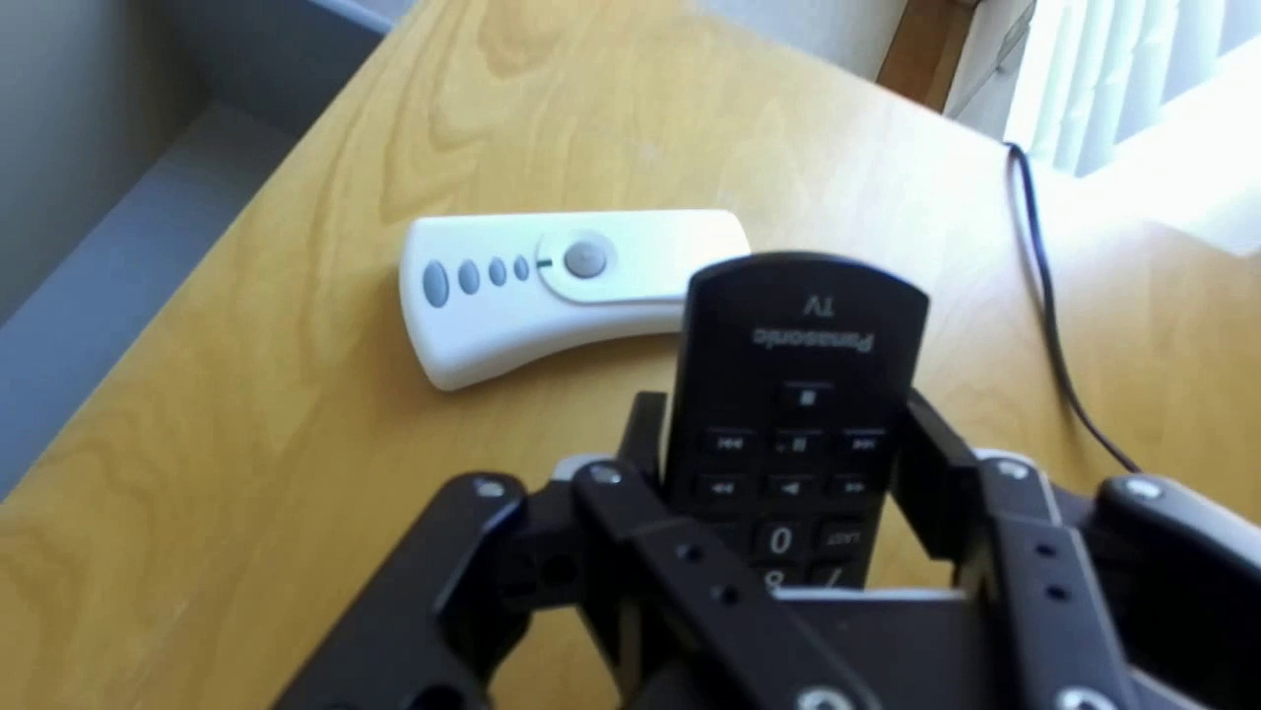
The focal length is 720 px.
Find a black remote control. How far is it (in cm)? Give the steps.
Location: (803, 321)
Edges: (675, 392), (895, 441)
Size in the image = √((895 - 675)² + (441 - 392)²) = 225 px
Actual size ≈ 4.7 cm
Depth = focal length · actual size / size in the image = 720 · 4.7 / 225 = 15.0 cm
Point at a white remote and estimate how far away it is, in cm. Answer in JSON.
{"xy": [523, 284], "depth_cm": 25.0}
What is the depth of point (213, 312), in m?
0.26
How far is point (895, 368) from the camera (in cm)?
14.5
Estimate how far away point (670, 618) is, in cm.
8.9
